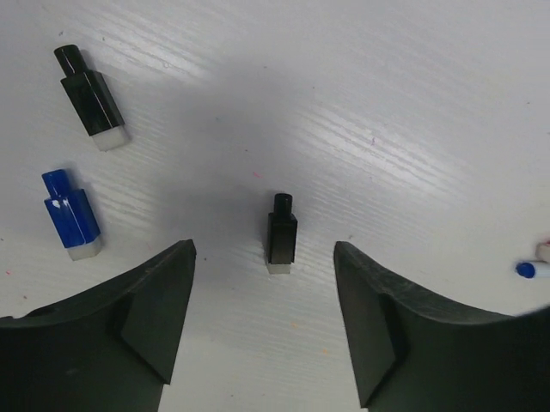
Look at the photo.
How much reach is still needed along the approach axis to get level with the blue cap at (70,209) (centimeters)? About 0.9 cm, forward only.
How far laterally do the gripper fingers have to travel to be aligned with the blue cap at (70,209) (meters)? 0.083 m left to line up with the blue cap at (70,209).
